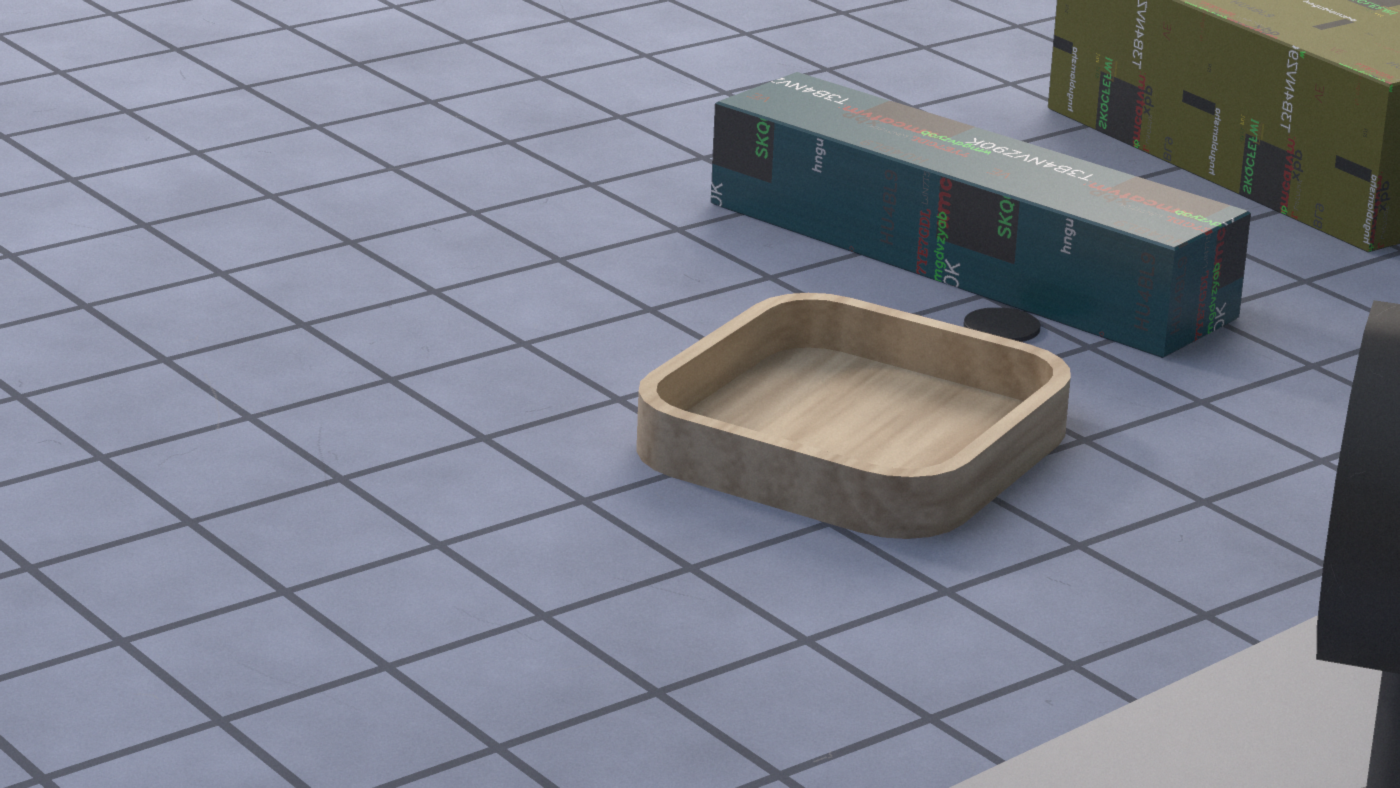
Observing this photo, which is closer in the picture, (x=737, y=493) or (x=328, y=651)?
(x=328, y=651)

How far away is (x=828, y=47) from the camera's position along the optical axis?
1.364m

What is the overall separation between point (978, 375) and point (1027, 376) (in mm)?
17

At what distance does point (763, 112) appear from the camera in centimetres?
118.2

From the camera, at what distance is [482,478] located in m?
1.004

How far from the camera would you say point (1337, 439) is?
1.051 m

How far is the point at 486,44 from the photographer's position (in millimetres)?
1351

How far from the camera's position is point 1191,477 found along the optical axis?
102.3cm

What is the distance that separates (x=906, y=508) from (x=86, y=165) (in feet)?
1.246

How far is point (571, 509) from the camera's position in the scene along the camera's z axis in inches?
38.90

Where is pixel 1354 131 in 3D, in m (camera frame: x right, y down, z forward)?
(0.221, -0.089, 1.182)

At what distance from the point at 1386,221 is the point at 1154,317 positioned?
13.3 centimetres

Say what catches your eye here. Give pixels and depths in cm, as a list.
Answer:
- coin (1004,323): 111.7 cm

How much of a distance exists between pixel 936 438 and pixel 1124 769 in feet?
0.616

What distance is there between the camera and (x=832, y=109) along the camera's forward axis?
3.896 feet

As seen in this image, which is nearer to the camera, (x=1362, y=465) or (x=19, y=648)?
(x=1362, y=465)

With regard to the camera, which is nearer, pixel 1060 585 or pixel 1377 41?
pixel 1060 585

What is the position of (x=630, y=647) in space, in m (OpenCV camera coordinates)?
(-0.018, 0.066, 0.916)
